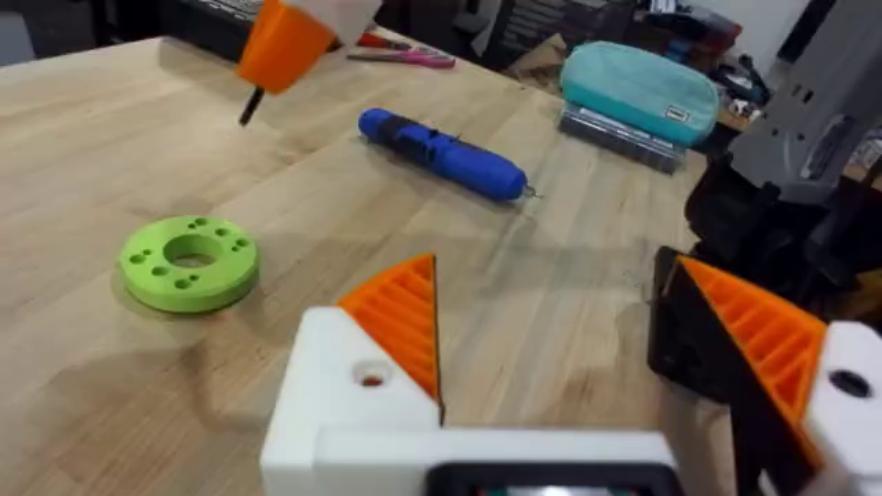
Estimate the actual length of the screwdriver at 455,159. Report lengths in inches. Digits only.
8.8
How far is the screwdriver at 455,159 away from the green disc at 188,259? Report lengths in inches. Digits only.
11.4
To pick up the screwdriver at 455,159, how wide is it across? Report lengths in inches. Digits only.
1.8
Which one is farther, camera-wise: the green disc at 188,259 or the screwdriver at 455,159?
screwdriver
